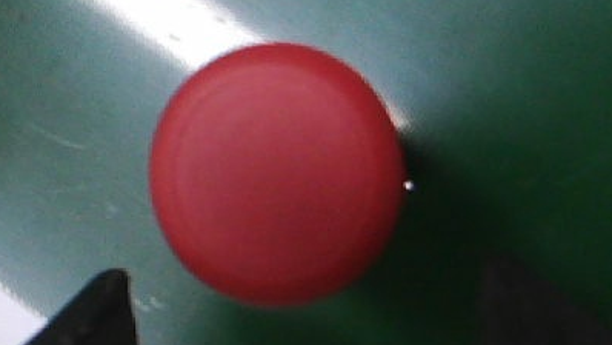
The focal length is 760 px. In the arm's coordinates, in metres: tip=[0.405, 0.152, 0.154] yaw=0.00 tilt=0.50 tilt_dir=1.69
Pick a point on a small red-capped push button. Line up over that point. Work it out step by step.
Small red-capped push button: at (277, 171)
Going straight down, the gripper lands at: (317, 323)
Error right in the image ≈ -0.004 m
Error up in the image ≈ 0.023 m
Image right, in the arm's axes = (cos(yaw), sin(yaw)) = (cos(0.00), sin(0.00)) = (1.000, 0.000)
Image up, in the arm's axes = (-sin(yaw), cos(yaw)) = (0.000, 1.000)
Move = error right · image right + error up · image up = -0.004 · (1.000, 0.000) + 0.023 · (0.000, 1.000) = (-0.004, 0.023) m
New position = tip + move = (0.405, 0.152) + (-0.004, 0.023) = (0.401, 0.175) m
Distance to move = √((-0.004)² + 0.023²) = 0.023 m
Lined up before the move (within 0.02 m)? 0.023 ≥ 0.02, so no
